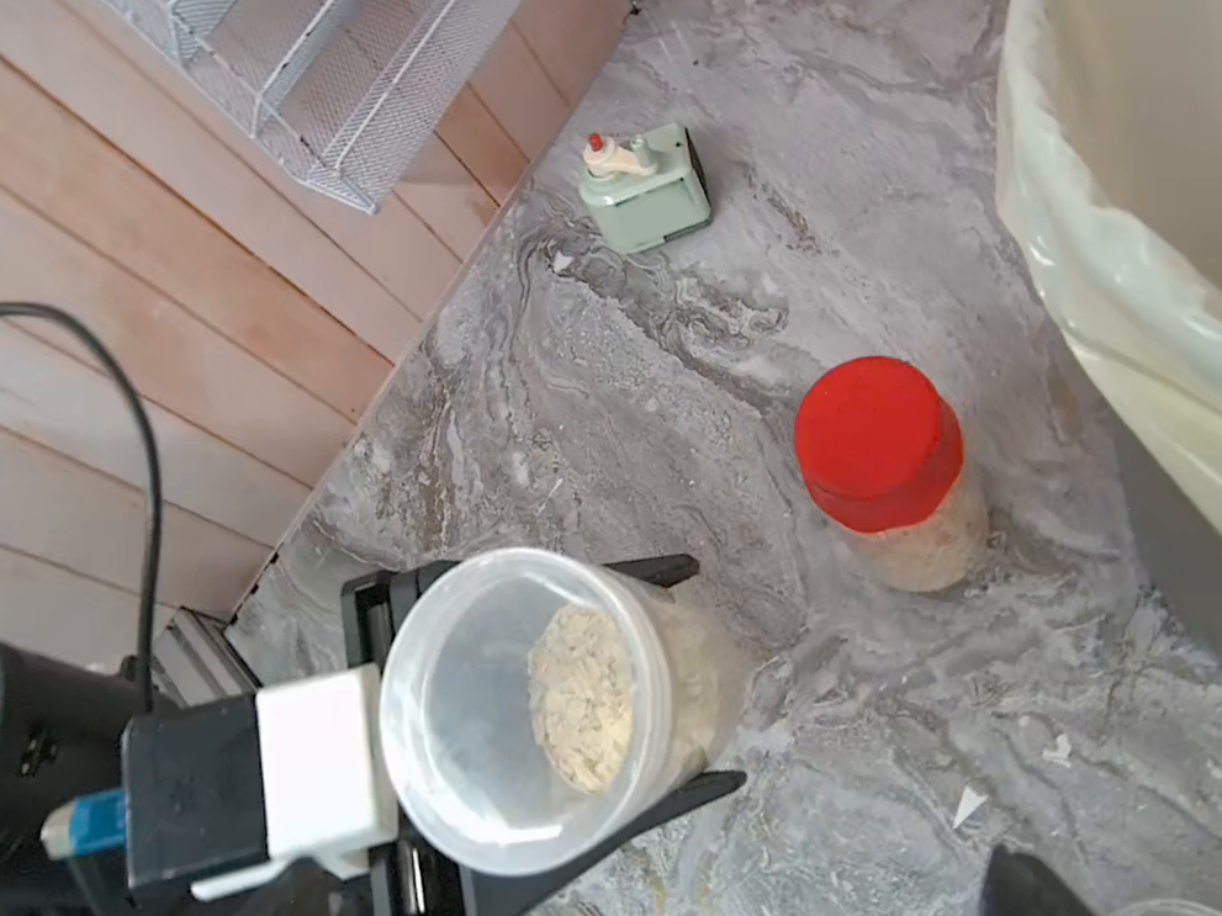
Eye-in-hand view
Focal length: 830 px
The breadth of the red lid seen at [876, 421] is about 6.8 cm.
The red lid seen at [876, 421] lies at roughly 35.7 cm from the camera.
